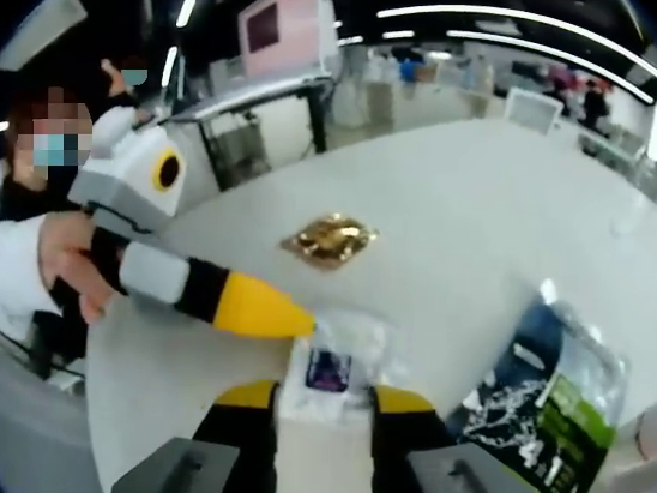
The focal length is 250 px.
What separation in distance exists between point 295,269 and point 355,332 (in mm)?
82

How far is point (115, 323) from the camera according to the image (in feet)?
0.551

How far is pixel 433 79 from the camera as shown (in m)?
2.079

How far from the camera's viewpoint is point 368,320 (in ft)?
0.451

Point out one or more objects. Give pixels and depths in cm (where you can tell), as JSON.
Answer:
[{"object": "dark pouch", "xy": [544, 412]}, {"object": "small clear sachet", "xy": [329, 370]}, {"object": "white table", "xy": [490, 208], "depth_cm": 23.7}, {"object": "gold packet", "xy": [330, 240], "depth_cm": 21.4}]

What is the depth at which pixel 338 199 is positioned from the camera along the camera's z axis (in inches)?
10.86

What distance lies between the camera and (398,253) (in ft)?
0.642

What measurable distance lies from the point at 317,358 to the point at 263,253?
12.1 centimetres

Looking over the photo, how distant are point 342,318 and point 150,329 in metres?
0.156

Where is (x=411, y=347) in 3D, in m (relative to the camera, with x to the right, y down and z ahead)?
(0.048, 0.057, 0.132)

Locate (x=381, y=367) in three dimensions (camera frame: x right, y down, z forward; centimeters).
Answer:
(2.9, 6.4, 12.2)

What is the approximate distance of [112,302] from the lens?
0.191 metres

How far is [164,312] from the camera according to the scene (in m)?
0.174

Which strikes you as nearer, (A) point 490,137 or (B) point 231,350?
(B) point 231,350

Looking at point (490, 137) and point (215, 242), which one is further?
point (490, 137)

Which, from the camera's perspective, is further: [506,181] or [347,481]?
[506,181]

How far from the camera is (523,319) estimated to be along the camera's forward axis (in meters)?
0.128

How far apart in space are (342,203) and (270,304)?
0.179m
